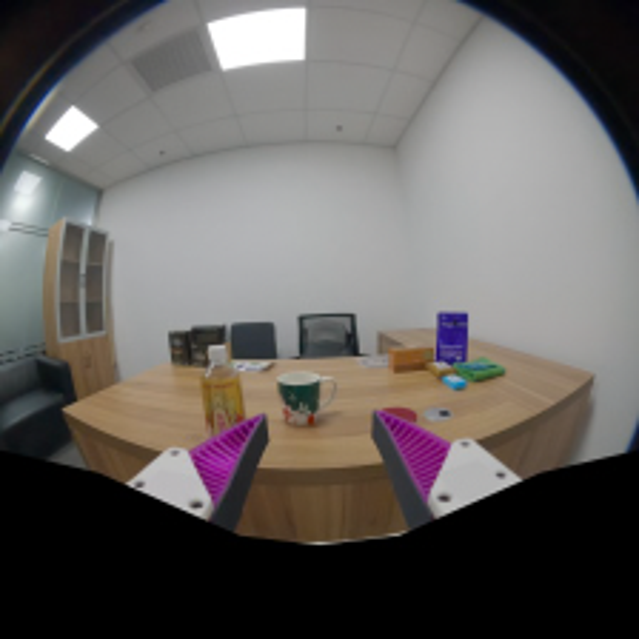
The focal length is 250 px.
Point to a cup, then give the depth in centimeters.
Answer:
(300, 397), 45.8 centimeters

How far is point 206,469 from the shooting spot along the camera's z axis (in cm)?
8.0

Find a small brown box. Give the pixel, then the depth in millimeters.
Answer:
(412, 358), 804 millimeters

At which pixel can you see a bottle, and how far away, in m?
[223, 386], 0.345 m

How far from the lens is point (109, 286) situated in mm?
1841

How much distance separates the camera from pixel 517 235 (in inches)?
32.93

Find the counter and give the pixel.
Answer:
(343,429)

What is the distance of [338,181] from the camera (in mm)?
2050

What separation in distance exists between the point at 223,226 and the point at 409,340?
175.8 centimetres

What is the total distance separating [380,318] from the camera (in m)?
2.161

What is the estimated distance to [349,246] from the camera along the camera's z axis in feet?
6.879

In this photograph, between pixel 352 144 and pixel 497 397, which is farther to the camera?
pixel 352 144

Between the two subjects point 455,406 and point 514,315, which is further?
point 514,315

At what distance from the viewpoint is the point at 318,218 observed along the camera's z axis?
2053 millimetres

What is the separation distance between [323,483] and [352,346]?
4.665ft

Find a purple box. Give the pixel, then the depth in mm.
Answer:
(452, 335), 799 mm

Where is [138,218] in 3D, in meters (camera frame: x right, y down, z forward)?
(-1.866, -1.020, 1.862)

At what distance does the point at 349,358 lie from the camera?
1055 mm

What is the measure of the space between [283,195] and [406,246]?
3.964ft

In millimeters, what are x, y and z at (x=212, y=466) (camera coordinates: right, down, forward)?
(-45, 62, 83)

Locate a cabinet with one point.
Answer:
(84, 300)

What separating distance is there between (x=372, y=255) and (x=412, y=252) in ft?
1.266

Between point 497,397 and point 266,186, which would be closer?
point 497,397
